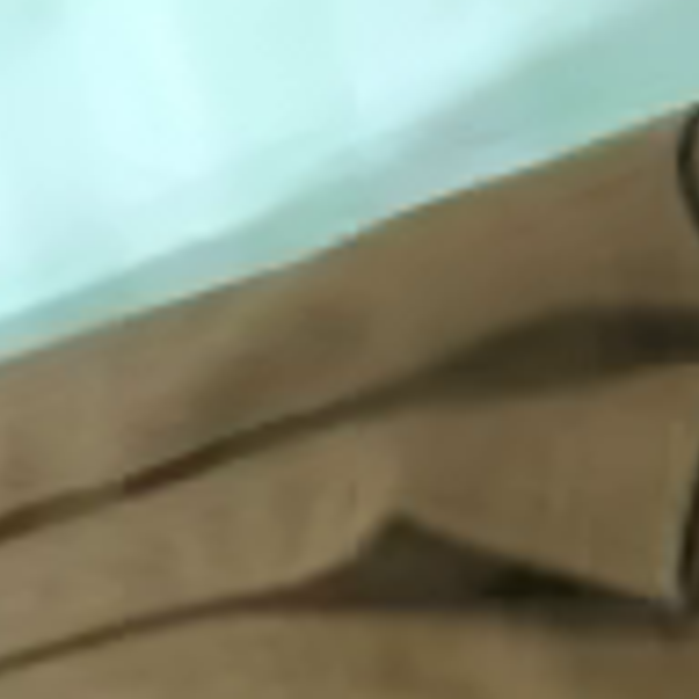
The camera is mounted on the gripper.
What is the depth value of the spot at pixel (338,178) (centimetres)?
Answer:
About 29.8 cm.
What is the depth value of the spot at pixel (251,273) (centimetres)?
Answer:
About 32.2 cm.
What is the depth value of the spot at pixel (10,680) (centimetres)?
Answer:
About 36.2 cm.
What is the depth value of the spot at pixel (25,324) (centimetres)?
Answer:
About 38.8 cm.
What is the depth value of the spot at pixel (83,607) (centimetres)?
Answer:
About 33.7 cm.
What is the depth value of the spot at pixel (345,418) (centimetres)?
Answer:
About 28.0 cm.
